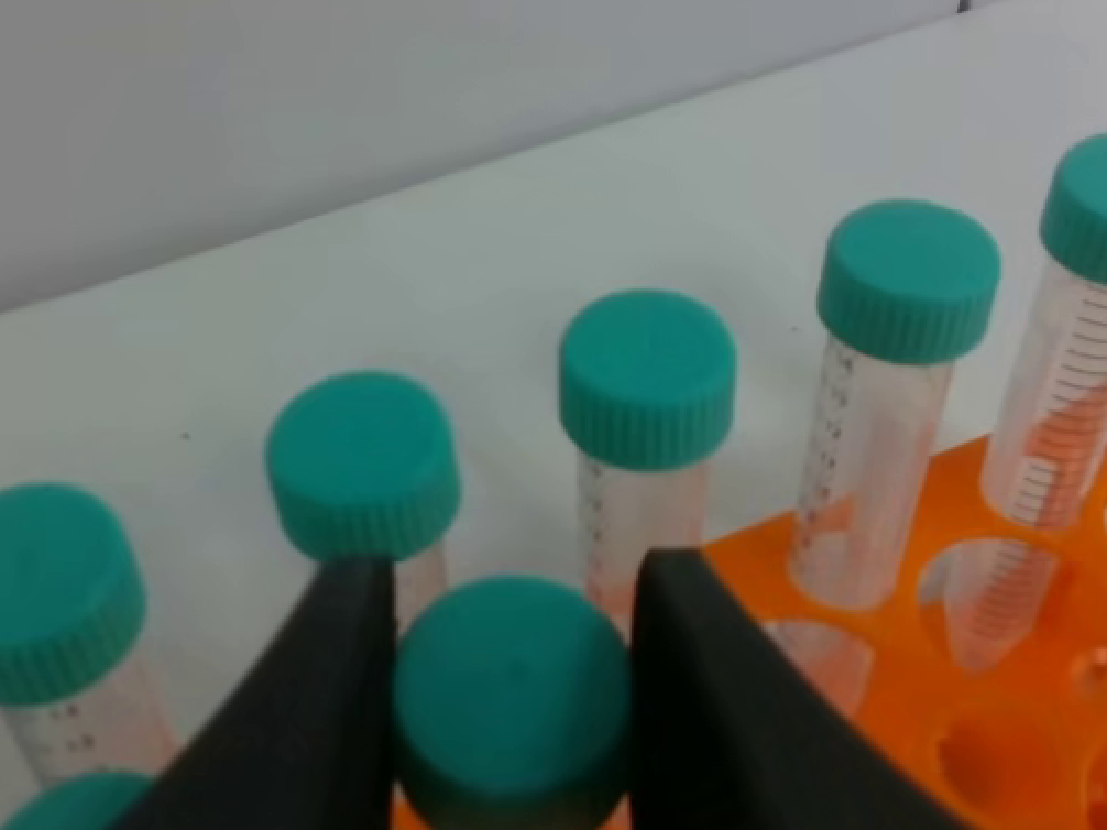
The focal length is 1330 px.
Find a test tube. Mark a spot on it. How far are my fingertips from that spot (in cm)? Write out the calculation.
Where the fingertips would meet: pixel (520, 646), depth ~ 12.4 cm
Test tube: pixel (513, 703), depth ~ 10.8 cm
Ahead = object depth - fingertip depth = 10.8 - 12.4 = -1.6 cm
Right of the fingertips ~ -0.1 cm
Down from the fingertips ~ 0.1 cm
Distance = sqrt(ahead**2 + right**2 + down**2) = sqrt((-1.6)**2 + (-0.1)**2 + 0.1**2) = 1.6 cm
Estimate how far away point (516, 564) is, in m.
0.289
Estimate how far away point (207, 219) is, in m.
0.379
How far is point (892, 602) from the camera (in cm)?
22.1
